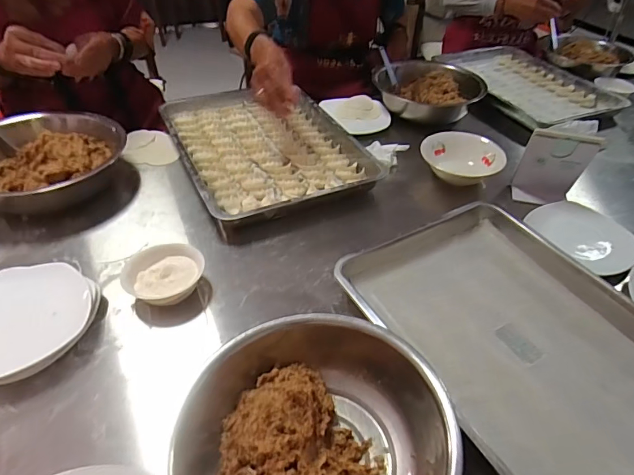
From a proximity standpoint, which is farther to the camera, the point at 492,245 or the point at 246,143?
the point at 246,143

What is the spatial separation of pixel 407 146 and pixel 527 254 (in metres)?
0.357

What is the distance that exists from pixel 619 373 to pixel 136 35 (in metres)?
1.185

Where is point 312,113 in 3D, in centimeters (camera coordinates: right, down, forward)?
(-0.8, -29.2, 103.7)

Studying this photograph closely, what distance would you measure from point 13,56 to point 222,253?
0.561 metres

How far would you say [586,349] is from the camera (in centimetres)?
56.6

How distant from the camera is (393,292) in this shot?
2.182ft

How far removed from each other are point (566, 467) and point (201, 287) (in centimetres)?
52.8

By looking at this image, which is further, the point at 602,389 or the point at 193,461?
the point at 602,389

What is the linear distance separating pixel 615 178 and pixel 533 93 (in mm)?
364

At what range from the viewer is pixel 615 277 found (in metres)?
0.691

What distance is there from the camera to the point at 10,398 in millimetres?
550

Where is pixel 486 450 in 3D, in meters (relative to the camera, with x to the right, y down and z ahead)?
(0.175, 0.221, 0.439)

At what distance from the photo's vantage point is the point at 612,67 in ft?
3.980

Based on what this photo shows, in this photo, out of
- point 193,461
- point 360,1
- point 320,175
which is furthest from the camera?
point 360,1

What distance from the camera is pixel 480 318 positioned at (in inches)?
24.82

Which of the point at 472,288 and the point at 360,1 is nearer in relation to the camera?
the point at 472,288

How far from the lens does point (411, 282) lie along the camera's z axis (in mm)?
685

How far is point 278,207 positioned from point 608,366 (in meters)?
0.548

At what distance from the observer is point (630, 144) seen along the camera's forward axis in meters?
1.003

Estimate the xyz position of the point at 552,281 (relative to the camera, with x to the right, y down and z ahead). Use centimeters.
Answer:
(37.3, 7.0, 66.3)

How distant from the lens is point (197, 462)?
1.438 feet

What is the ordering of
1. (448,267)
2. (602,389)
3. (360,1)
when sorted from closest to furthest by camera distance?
(602,389)
(448,267)
(360,1)
